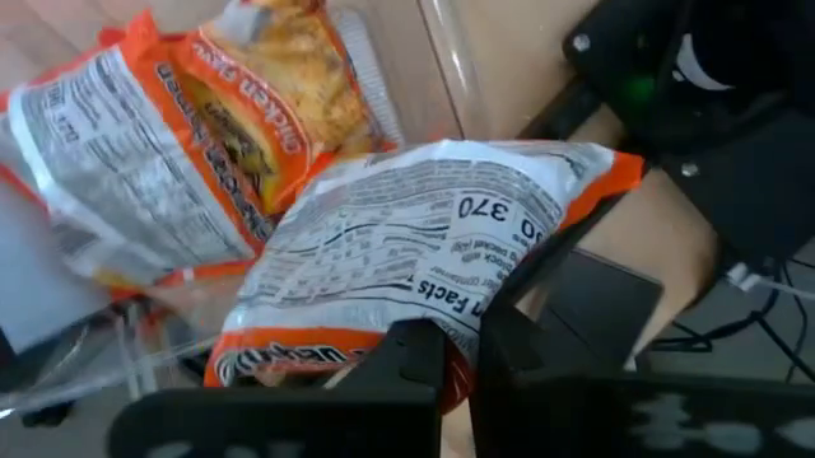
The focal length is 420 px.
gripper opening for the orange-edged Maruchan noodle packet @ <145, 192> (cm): 8.8
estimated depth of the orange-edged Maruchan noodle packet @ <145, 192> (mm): 198
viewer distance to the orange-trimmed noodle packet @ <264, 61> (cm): 19.1
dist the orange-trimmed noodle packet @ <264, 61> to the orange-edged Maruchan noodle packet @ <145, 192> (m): 0.085
